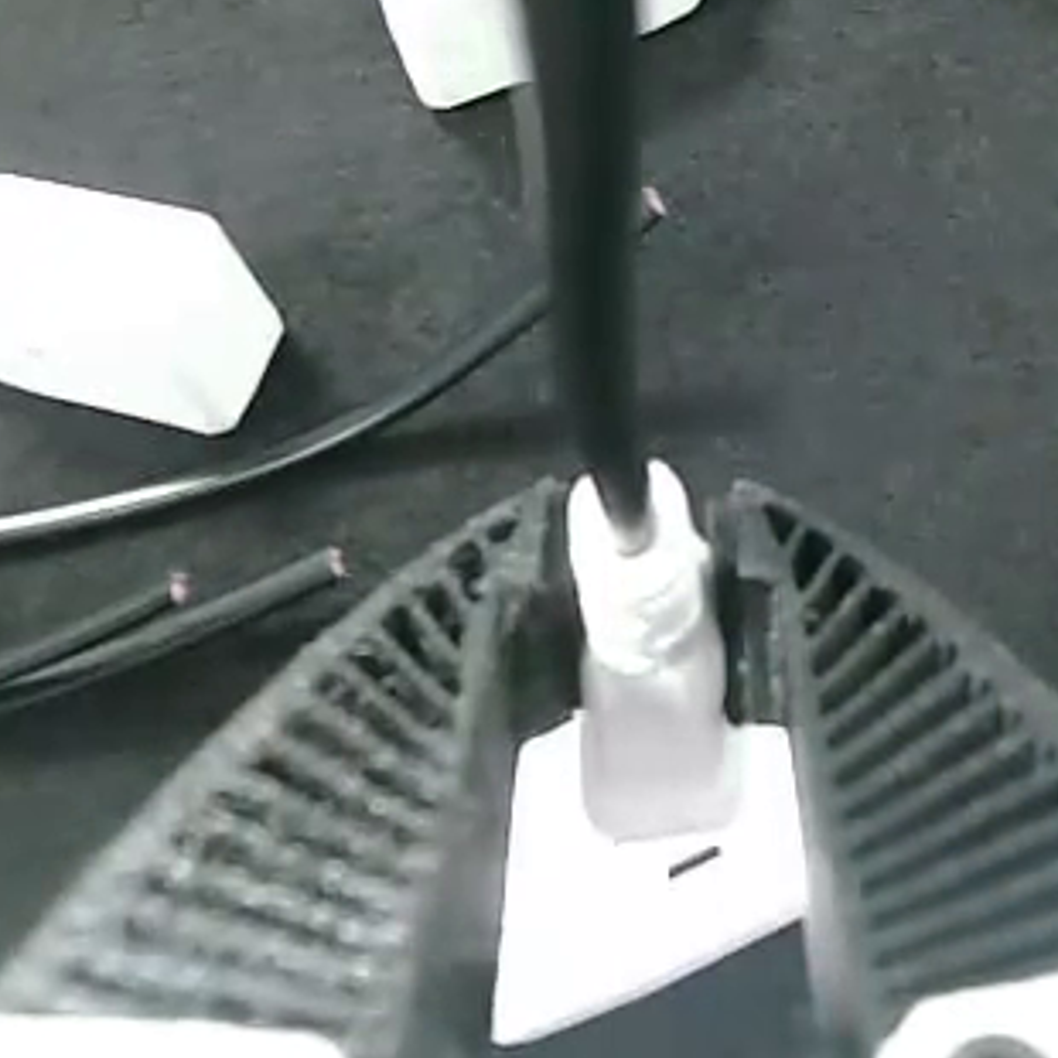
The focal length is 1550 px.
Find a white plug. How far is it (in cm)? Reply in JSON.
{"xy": [646, 803], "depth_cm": 13.0}
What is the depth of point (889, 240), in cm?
22.5
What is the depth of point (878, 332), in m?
0.218
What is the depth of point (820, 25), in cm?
24.4
